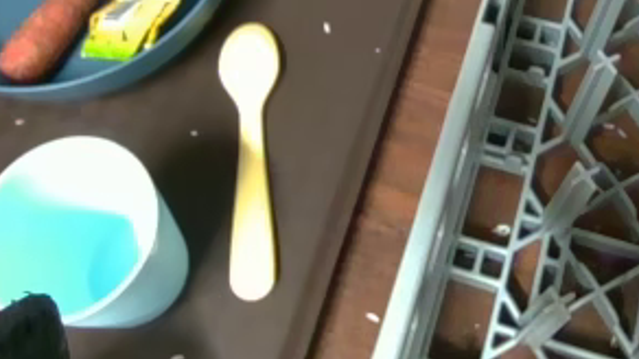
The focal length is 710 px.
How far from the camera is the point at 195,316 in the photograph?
368mm

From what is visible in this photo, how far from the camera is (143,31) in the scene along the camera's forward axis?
0.396m

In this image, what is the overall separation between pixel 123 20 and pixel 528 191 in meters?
0.238

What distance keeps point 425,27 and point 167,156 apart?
163mm

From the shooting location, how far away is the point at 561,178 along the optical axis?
36.3cm

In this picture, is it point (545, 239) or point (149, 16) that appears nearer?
point (545, 239)

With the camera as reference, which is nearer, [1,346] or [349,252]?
[1,346]

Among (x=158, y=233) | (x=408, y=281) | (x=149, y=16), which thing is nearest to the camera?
(x=408, y=281)

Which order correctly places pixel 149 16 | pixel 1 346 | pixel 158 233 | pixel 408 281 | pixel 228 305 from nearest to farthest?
1. pixel 1 346
2. pixel 408 281
3. pixel 158 233
4. pixel 228 305
5. pixel 149 16

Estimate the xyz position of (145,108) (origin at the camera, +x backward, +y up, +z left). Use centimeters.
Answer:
(-41.1, 4.1, 9.7)

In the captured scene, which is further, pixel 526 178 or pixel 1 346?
pixel 526 178

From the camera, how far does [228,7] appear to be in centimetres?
42.9

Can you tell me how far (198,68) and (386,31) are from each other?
0.366ft

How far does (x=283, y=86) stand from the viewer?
1.329 ft

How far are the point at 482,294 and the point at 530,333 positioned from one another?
0.036 meters

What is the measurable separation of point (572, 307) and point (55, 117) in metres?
0.296

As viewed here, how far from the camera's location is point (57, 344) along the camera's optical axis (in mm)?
103

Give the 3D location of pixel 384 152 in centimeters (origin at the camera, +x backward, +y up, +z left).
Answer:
(-38.4, 1.5, -3.6)

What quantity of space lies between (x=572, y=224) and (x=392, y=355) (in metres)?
0.129

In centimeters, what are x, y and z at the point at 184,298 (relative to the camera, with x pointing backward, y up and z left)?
(-37.1, -5.8, 6.6)

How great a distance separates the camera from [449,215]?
30.5cm

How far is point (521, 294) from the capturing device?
0.343 m

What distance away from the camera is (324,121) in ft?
1.294
